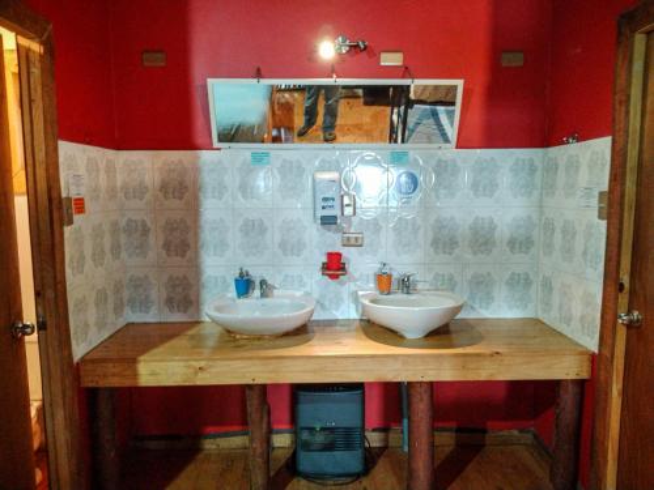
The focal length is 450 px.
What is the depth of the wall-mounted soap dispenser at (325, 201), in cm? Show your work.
Endpoints: (326, 171), (328, 225)
True span ≈ 27.4 cm
Span in pixels = sqrt((328 - 326)^2 + (225 - 171)^2) = 54 px
Depth = focal length * true span / span in pixels = 450 * 27.4 / 54 = 228.3 cm
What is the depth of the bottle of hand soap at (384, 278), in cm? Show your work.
Endpoints: (384, 262), (384, 294)
True span ≈ 16.4 cm
Span in pixels = 294 - 262 = 32 px
Depth = focal length * true span / span in pixels = 450 * 16.4 / 32 = 230.6 cm
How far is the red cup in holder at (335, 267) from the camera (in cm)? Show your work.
Endpoints: (334, 250), (334, 280)
True span ≈ 14.9 cm
Span in pixels = 280 - 250 = 30 px
Depth = focal length * true span / span in pixels = 450 * 14.9 / 30 = 223.5 cm
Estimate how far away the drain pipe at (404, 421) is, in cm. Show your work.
Endpoints: (404, 382), (405, 451)
True span ≈ 37.0 cm
Span in pixels = sqrt((405 - 404)^2 + (451 - 382)^2) = 69 px
Depth = focal length * true span / span in pixels = 450 * 37.0 / 69 = 241.3 cm
